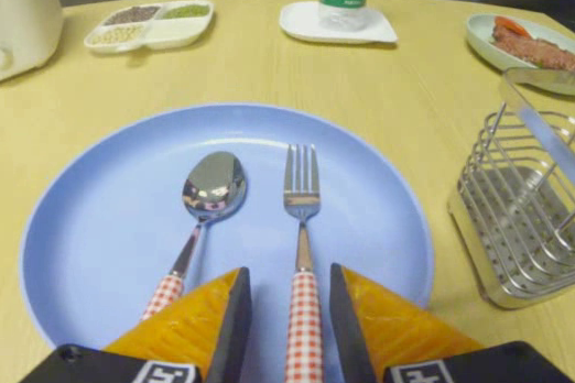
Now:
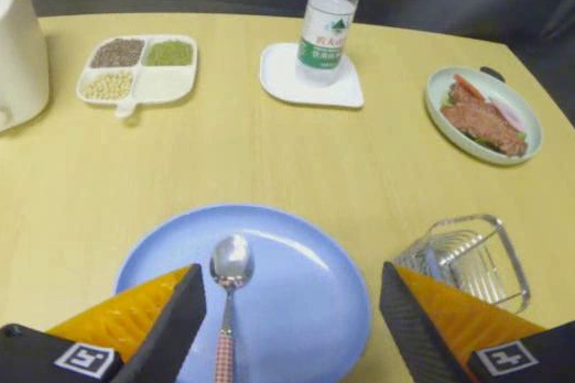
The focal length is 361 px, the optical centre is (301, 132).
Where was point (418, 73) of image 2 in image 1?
[455, 21]
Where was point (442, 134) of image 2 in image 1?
[492, 68]
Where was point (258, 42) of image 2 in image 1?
[278, 4]
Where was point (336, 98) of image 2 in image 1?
[366, 36]
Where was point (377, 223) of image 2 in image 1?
[427, 142]
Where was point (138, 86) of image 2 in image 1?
[147, 33]
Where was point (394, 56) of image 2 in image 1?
[428, 14]
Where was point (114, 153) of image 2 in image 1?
[112, 89]
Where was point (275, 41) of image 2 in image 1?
[297, 1]
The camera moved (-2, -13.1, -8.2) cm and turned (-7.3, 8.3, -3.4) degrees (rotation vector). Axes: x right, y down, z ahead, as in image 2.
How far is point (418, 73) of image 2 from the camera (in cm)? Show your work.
In image 1: (455, 21)
Lens distortion: too large to triangulate
Depth ≈ 61.1 cm
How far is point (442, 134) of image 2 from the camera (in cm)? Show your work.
In image 1: (492, 68)
Lens distortion: too large to triangulate
Depth ≈ 49.9 cm
